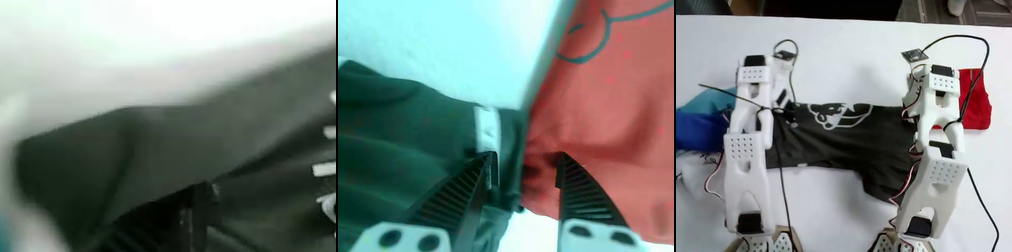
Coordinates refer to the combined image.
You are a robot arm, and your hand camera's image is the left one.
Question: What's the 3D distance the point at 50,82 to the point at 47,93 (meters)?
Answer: 0.003 m.

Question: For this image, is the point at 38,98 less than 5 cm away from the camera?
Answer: No.

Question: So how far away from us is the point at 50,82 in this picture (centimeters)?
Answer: 9.9 cm.

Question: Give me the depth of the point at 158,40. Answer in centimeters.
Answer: 9.6 cm.

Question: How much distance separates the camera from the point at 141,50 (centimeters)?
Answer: 9.8 cm.

